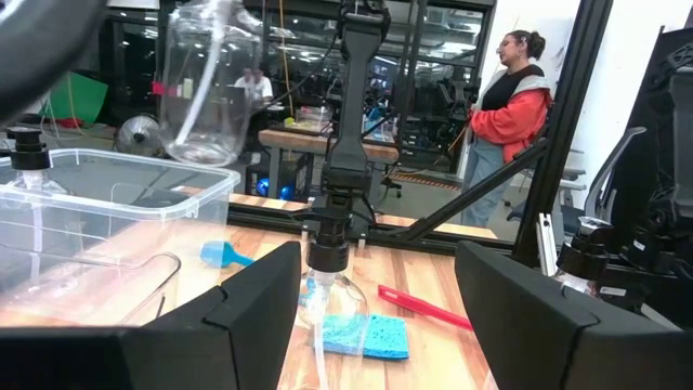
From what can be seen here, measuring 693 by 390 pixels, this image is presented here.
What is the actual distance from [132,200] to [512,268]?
1.654 ft

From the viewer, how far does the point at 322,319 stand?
0.793 ft

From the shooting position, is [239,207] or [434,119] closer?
[239,207]

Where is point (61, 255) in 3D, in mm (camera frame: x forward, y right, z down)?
(331, -275, 55)

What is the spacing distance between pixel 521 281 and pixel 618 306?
768 mm

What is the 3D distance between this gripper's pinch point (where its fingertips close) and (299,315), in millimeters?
157

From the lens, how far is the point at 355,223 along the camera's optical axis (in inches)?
25.59

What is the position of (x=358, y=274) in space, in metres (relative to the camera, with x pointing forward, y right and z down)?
(0.543, 0.015, 0.119)

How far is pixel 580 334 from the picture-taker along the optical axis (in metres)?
0.057

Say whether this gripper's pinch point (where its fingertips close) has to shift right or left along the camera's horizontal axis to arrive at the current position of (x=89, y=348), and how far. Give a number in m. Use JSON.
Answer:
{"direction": "left", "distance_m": 0.036}

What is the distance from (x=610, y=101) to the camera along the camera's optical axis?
2708mm

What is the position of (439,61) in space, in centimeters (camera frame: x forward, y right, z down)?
(413.6, 106.6, -162.1)

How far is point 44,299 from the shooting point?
35.8 centimetres

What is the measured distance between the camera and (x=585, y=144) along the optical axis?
2983 millimetres

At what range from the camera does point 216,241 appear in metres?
0.441

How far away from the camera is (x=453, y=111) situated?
11.492 feet

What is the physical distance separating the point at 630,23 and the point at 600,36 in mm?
2865

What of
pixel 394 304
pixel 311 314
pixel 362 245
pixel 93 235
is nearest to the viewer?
pixel 311 314

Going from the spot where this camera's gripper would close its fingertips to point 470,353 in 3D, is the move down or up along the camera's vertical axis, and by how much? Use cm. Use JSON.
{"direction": "down", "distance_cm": 15.9}

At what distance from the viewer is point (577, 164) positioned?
3021 millimetres

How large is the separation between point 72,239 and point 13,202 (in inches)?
2.22

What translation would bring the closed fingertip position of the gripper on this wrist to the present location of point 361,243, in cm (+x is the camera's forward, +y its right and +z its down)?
(52.4, 1.2, 6.2)

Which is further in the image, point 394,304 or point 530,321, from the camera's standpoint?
point 394,304

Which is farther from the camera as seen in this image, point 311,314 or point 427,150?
point 427,150

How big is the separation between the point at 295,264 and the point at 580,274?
23.5 cm

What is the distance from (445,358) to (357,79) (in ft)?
1.040

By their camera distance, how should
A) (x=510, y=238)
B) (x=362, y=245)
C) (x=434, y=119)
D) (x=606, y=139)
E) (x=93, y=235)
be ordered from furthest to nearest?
(x=434, y=119)
(x=606, y=139)
(x=510, y=238)
(x=362, y=245)
(x=93, y=235)
